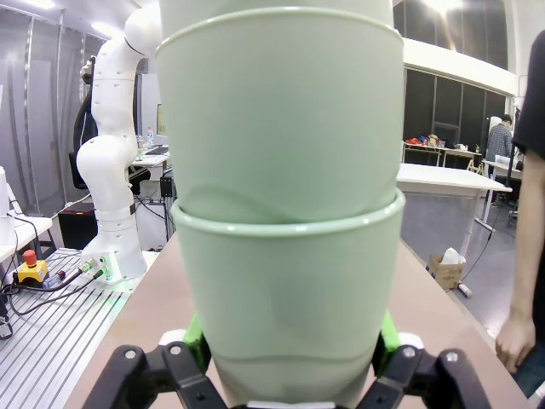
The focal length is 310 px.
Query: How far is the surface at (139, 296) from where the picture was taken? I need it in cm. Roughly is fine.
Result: Roughly 51 cm
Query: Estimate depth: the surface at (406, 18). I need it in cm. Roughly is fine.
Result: Roughly 444 cm
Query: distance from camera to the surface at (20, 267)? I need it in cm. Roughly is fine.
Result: Roughly 68 cm
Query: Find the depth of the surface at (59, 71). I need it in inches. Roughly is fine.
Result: Roughly 117 in
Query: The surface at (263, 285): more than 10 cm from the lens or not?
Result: No
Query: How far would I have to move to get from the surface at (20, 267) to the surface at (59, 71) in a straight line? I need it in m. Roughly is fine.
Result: Roughly 3.68 m
